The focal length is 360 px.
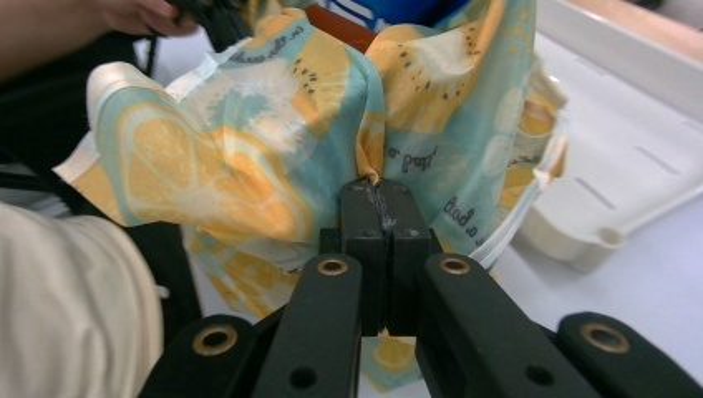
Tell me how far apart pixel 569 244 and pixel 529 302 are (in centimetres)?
4.5

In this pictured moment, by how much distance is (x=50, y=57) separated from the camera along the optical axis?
14.30 inches

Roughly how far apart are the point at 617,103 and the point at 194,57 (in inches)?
19.31

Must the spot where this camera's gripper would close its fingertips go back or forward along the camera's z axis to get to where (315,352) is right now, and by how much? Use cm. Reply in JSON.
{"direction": "back", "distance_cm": 5.8}

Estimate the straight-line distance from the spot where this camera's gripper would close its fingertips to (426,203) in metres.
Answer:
0.024

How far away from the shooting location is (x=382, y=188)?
0.114 m

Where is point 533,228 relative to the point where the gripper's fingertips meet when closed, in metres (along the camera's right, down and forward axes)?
(0.116, 0.011, 0.132)

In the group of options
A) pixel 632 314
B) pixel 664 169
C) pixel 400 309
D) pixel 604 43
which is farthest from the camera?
pixel 604 43

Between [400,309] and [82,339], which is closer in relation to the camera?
[400,309]

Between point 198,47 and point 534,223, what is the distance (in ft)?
1.568

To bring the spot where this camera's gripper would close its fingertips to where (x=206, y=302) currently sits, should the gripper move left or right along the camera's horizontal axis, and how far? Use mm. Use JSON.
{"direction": "left", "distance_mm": 114}

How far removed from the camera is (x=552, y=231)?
22.7 cm

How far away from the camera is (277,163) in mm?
98

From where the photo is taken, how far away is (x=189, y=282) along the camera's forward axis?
1.035 ft

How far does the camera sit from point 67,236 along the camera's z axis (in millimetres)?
279

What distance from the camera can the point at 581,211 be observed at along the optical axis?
267 millimetres

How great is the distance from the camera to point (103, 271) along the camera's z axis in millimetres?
276

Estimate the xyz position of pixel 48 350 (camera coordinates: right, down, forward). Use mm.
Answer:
(-185, 93, 220)

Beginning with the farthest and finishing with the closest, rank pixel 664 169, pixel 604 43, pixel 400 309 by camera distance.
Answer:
pixel 604 43, pixel 664 169, pixel 400 309

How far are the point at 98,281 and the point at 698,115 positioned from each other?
19.82 inches

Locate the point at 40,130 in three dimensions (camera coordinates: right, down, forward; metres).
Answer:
(-0.350, -0.079, 0.404)

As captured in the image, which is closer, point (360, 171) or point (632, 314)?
point (360, 171)

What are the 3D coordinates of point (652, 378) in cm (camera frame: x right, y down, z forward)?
(4.3, 2.5, 5.1)

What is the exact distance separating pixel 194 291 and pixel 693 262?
1.216 ft

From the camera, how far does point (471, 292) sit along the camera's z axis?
0.067 metres

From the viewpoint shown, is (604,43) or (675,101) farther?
(604,43)
